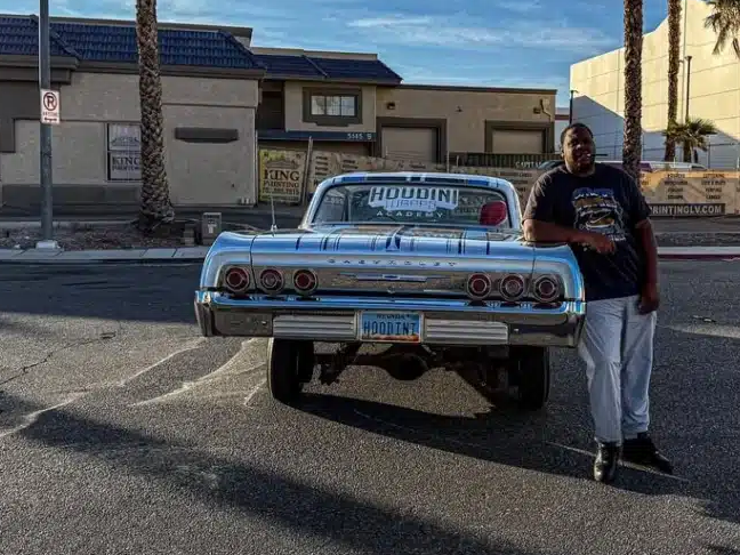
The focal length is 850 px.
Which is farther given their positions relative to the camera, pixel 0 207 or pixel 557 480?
pixel 0 207

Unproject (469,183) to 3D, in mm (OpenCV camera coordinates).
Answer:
(776, -731, 6533)

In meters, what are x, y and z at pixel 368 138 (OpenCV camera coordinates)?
(-0.06, -6.36, 38.76)

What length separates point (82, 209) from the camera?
80.1 ft

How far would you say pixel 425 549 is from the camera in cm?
365

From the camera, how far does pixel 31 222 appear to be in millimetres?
20511

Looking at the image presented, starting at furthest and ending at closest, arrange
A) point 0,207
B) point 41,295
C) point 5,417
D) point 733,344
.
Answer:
point 0,207 → point 41,295 → point 733,344 → point 5,417

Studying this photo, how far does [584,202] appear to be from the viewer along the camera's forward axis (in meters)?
4.41

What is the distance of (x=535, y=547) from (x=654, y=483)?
1.04 meters

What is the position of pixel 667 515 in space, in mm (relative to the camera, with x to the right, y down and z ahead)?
(1386, 1106, 3950)

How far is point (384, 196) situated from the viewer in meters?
6.61

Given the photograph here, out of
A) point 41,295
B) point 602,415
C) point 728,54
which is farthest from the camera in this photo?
point 728,54

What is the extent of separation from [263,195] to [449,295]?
77.5 ft

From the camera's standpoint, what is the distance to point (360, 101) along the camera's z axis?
38.8 m

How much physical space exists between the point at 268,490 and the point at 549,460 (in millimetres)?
1523

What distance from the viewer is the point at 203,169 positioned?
26157 millimetres

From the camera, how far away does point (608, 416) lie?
14.0 feet

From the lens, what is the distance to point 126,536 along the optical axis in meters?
3.88

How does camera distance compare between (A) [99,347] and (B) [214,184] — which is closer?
(A) [99,347]

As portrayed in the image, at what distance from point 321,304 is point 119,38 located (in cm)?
2376

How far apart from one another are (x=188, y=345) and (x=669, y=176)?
866 inches

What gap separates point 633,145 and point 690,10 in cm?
3230

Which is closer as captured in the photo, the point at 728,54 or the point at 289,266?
the point at 289,266
